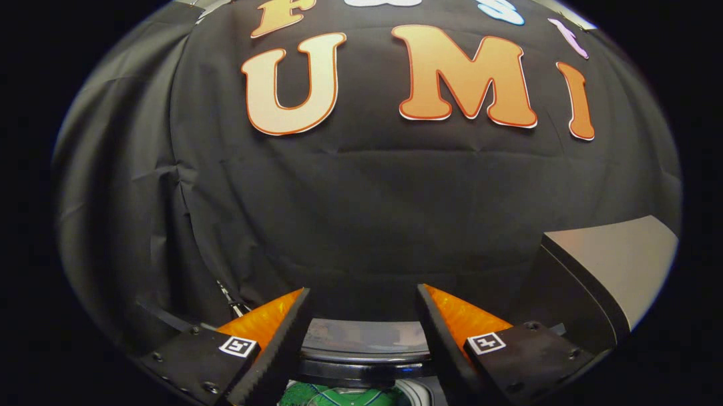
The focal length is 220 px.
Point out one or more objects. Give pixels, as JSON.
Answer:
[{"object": "washing machine", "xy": [360, 370]}]

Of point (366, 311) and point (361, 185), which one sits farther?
point (366, 311)

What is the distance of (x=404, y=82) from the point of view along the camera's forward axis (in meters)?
0.396

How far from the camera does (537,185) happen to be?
411 millimetres

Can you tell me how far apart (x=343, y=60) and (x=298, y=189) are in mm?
387

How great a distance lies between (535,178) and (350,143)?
0.477 m

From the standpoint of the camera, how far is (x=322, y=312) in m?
0.668

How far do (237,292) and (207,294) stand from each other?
0.136 m

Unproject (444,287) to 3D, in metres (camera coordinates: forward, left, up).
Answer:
(0.550, -0.240, -0.283)

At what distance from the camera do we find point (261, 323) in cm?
9.0

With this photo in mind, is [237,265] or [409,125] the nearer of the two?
[409,125]

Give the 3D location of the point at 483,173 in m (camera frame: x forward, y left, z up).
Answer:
(0.431, -0.279, 0.078)

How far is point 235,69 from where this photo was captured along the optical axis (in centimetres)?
44.8

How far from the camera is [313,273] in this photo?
0.604 meters

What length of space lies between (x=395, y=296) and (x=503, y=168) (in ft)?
1.653

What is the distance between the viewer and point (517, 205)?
43.9 centimetres

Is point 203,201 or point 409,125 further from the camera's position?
point 203,201

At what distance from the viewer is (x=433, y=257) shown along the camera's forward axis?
52.1 cm
